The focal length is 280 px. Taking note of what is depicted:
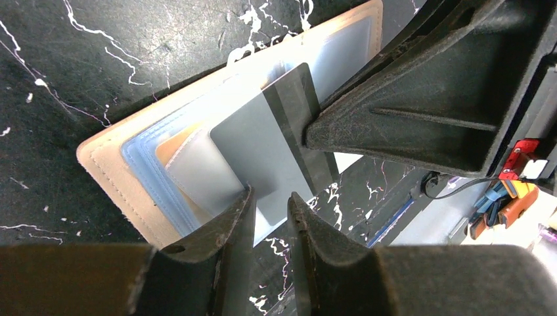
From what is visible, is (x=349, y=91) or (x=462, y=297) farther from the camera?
(x=349, y=91)

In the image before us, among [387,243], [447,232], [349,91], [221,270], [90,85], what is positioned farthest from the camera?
[447,232]

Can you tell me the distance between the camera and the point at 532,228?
199.8cm

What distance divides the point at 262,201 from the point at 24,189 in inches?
4.10

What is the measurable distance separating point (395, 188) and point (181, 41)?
0.891 ft

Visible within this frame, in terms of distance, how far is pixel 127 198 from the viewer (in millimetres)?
113

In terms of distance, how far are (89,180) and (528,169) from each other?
0.169 meters

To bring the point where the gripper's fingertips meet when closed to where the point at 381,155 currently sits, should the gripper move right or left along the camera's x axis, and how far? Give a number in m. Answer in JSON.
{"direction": "right", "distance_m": 0.055}

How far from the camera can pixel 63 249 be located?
1.30 inches

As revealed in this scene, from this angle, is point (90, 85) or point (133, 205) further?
point (133, 205)

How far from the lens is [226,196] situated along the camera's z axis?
0.144 metres

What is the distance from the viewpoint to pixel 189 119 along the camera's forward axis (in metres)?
0.114

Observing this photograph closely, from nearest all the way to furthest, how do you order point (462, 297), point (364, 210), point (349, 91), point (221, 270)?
point (462, 297) < point (221, 270) < point (349, 91) < point (364, 210)

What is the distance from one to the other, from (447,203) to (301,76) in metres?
0.478

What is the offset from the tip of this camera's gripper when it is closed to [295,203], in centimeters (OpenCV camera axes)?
(1.2, 0.0, -3.1)

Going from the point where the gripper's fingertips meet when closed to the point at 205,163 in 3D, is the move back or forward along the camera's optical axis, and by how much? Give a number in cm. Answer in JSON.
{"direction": "back", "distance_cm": 2.2}

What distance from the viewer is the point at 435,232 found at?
0.548 metres

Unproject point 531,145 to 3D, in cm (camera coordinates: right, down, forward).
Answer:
(10.2, -0.6, 11.1)

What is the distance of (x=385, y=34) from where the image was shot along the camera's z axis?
0.560ft

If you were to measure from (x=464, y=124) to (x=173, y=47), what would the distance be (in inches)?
4.62

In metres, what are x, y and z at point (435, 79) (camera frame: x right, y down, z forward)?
(0.067, -0.034, 0.117)

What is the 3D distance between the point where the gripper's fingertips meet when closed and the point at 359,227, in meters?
0.177

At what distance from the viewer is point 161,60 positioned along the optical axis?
3.94 inches

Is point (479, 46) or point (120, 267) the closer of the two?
point (120, 267)

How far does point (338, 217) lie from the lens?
25.0 cm

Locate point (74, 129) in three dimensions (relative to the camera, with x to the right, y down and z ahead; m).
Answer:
(-0.066, -0.010, 0.093)

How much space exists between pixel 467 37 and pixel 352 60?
0.063m
